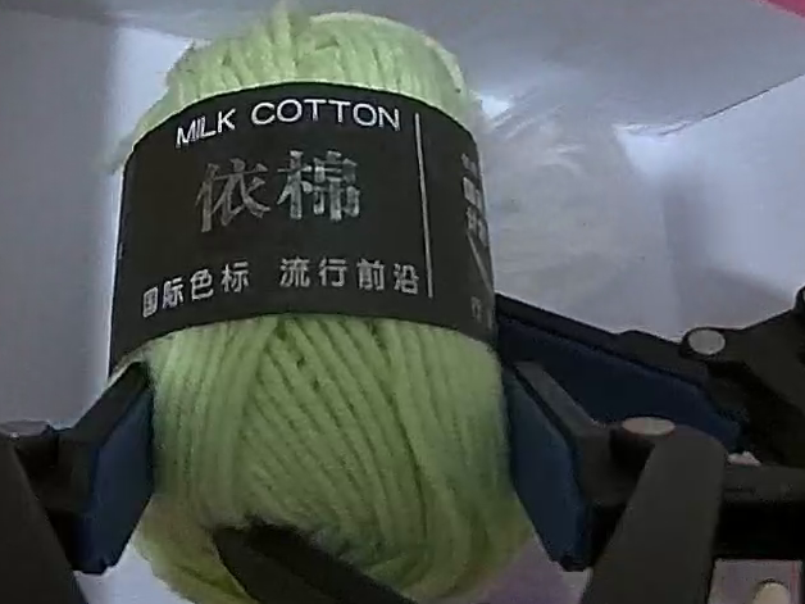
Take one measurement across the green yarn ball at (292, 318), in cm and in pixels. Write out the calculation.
True size ≈ 5.9 cm
Opposite edges: (112, 343), (492, 292)
Size in pixels = sqrt((492 - 112)^2 + (343 - 292)^2) = 383 px
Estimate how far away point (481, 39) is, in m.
0.26
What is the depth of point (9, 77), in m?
0.24
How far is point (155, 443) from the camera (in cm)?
13.4
